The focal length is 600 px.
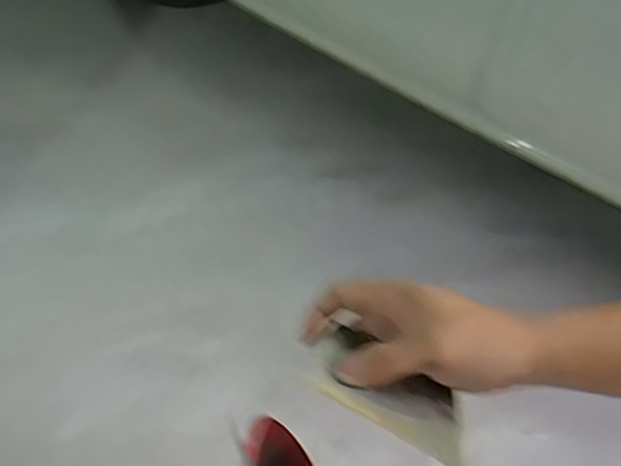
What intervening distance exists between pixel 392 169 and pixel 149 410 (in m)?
1.025

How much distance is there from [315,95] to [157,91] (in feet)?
1.901

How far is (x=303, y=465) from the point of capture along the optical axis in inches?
15.67

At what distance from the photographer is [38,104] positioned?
2.064 meters

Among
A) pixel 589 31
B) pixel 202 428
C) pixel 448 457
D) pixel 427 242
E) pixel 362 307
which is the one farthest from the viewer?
pixel 427 242

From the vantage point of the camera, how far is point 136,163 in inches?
80.97

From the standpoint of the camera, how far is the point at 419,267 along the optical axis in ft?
6.473

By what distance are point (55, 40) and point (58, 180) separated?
1.808ft

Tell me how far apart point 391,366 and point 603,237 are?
5.019 feet

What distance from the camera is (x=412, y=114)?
1.804 m

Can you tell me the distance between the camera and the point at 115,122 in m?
2.073

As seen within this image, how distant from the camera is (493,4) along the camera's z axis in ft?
4.735

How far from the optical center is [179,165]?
6.699 feet

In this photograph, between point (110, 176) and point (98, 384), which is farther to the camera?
point (110, 176)

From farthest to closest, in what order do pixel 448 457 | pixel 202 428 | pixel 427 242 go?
pixel 427 242, pixel 202 428, pixel 448 457

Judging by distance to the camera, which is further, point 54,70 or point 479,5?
point 54,70

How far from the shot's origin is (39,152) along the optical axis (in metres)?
2.012

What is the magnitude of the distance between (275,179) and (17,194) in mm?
879

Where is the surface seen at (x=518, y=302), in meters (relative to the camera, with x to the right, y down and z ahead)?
(0.629, 0.212, 1.874)

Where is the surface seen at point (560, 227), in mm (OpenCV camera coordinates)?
(703, -17, 1751)

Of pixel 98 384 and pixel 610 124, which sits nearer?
pixel 610 124

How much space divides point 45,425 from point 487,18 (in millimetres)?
1568

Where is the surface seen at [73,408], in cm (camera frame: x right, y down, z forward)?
(-66.1, 48.9, 161.2)
